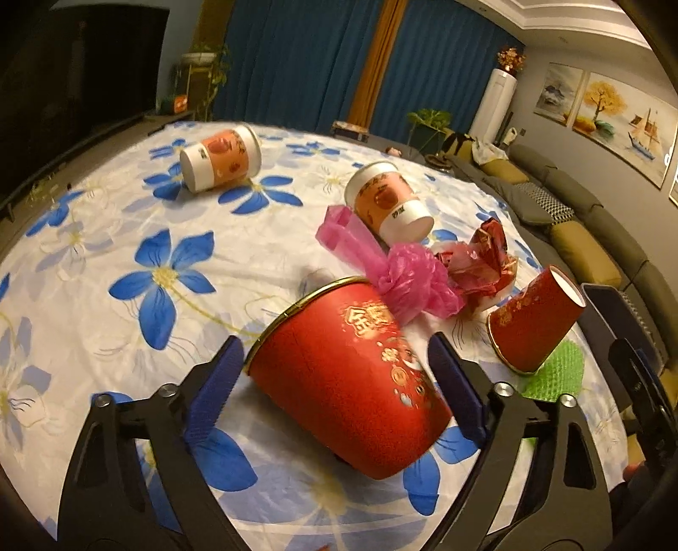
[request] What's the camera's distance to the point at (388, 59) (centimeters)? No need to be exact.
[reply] 221 cm
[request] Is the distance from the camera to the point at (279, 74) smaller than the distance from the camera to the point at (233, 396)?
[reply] no
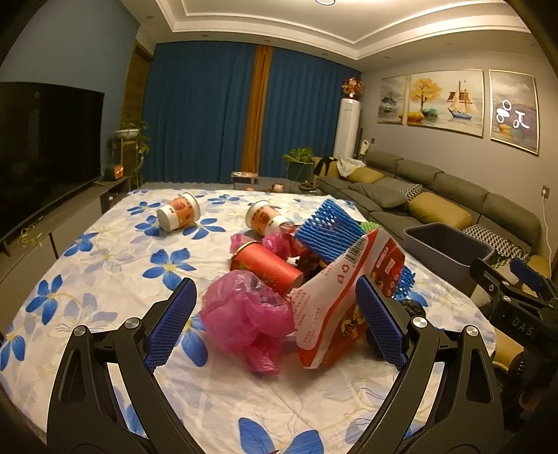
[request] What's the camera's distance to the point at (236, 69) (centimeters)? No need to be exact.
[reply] 265 cm
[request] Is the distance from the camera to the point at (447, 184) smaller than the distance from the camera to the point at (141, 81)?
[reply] yes
